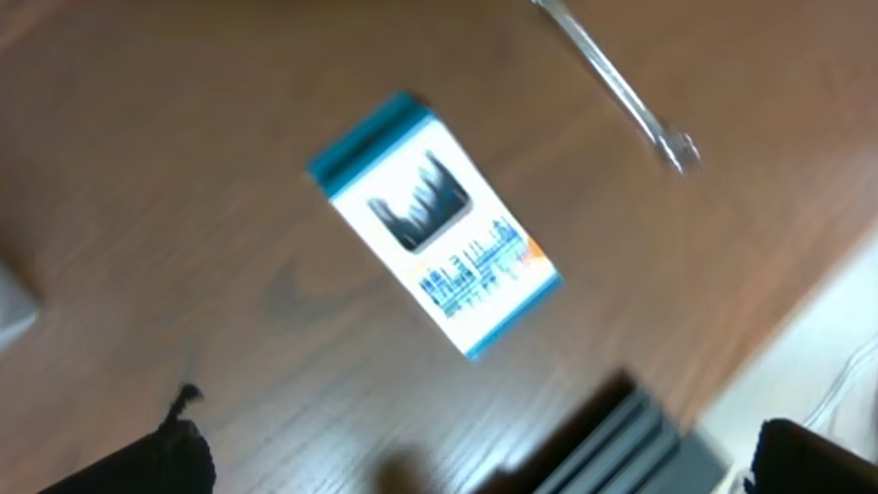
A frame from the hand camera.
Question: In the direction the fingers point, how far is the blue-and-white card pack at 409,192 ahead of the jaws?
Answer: It's 23.6 centimeters.

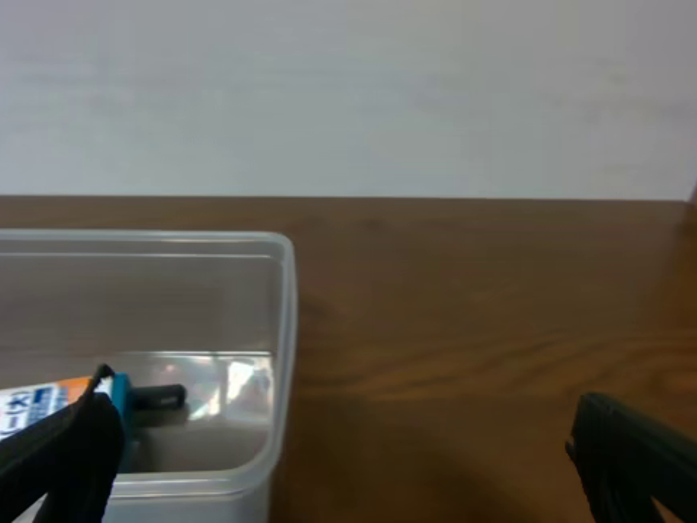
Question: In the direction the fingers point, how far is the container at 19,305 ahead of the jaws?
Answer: It's 21.1 centimeters.

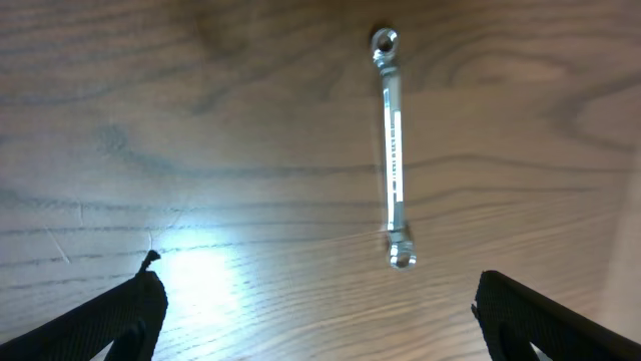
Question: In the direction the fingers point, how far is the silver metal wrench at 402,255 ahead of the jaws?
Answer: It's 12.0 centimeters.

